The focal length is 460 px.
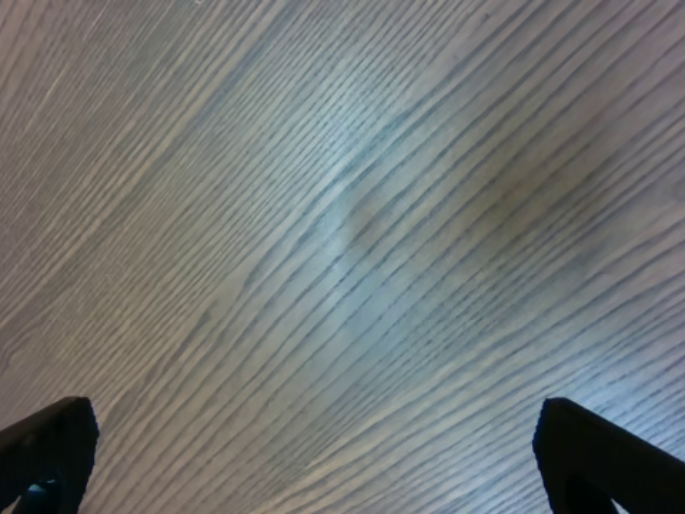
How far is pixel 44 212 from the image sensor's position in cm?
30.3

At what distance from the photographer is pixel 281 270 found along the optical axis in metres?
0.28

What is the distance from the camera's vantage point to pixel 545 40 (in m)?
0.23

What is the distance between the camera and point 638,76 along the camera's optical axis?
0.23 meters

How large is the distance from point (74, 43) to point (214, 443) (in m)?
0.28

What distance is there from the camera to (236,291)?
0.29m

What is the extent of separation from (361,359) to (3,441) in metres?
0.23

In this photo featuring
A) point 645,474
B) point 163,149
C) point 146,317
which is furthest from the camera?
point 146,317

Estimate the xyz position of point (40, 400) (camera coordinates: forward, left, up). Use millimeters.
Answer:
(337, 232, -110)

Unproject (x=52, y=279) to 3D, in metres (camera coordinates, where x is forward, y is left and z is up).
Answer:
(0.312, 0.206, -0.016)

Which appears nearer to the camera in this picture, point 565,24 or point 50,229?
point 565,24

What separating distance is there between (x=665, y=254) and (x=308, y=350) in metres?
0.20

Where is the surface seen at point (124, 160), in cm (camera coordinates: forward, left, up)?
(28.4, 13.9, 6.1)

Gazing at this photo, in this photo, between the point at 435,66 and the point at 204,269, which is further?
the point at 204,269

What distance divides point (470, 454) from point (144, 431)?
22.3 centimetres

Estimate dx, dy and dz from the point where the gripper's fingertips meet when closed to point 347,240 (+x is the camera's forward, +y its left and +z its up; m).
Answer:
(0.173, -0.010, 0.044)

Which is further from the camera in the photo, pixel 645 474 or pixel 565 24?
pixel 565 24

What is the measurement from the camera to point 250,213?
275 mm

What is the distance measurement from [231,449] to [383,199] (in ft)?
0.65

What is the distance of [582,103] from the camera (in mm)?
233

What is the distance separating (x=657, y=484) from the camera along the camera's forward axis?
6.6cm

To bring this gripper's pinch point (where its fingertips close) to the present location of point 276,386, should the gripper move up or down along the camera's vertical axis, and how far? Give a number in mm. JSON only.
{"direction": "down", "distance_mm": 49}

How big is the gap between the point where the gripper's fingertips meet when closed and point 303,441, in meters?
0.22

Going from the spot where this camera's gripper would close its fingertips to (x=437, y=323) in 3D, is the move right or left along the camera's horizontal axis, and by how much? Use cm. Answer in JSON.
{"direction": "right", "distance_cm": 6.1}

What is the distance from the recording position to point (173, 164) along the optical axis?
0.913 feet

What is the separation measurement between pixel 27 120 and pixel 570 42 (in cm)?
32.4

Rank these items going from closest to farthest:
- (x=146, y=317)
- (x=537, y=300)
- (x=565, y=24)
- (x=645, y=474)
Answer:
(x=645, y=474) → (x=565, y=24) → (x=537, y=300) → (x=146, y=317)
